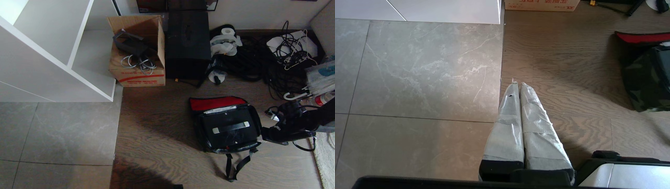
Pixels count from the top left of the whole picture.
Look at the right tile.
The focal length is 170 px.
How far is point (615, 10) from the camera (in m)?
0.753
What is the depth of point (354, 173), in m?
0.658
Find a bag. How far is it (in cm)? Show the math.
Location: (646, 79)
Edge pixels: (645, 51), (645, 111)
Size in pixels = 111 - 51 = 60 px
Real size ~ 21.1 cm
Depth = focal length * real size / size in pixels = 170 * 21.1 / 60 = 59.8 cm
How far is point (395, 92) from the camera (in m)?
0.702
